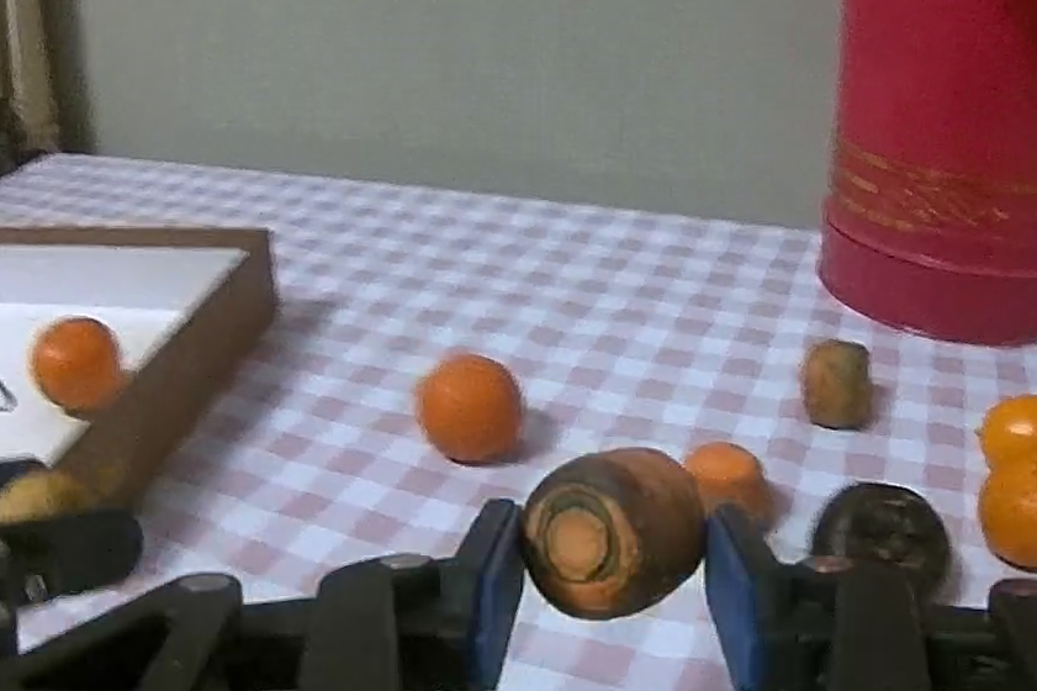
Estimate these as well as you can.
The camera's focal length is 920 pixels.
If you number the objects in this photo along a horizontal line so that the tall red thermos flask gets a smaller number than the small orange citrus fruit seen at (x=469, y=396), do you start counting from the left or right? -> right
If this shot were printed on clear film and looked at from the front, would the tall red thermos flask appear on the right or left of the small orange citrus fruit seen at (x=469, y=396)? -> right
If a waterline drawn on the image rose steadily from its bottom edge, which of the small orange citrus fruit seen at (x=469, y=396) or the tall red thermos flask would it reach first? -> the small orange citrus fruit
